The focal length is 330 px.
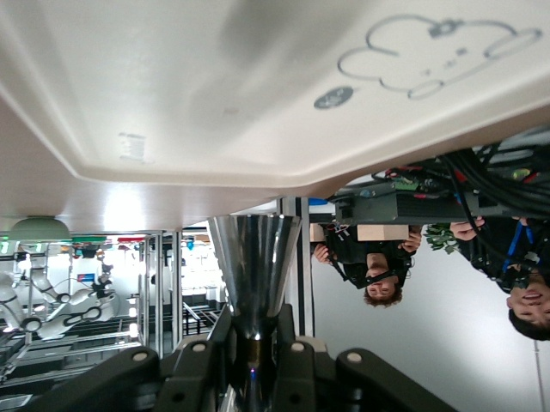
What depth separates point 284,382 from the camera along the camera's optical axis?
0.301ft

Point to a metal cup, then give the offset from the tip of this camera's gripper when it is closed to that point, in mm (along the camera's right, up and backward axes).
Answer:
[253,267], offset (1, 41, 39)

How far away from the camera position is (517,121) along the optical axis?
0.719 ft

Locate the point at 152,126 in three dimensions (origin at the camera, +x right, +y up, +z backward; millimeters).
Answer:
(-76, 50, -201)

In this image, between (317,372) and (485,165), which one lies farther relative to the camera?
(485,165)

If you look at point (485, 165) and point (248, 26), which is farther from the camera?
point (485, 165)

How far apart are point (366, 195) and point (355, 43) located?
1.313ft

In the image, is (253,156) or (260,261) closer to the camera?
(260,261)

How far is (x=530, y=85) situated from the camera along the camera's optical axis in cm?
15.3

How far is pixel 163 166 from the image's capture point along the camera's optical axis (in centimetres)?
30.7

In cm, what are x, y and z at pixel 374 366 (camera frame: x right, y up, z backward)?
(3.1, -5.0, -10.6)

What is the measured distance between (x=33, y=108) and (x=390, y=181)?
0.400 m

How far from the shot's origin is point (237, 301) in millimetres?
131

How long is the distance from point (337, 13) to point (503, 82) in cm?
10.2

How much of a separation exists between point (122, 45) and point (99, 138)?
0.120 metres

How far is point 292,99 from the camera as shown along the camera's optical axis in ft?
0.560

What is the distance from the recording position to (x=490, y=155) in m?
0.284

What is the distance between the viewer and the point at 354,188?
1.673 feet
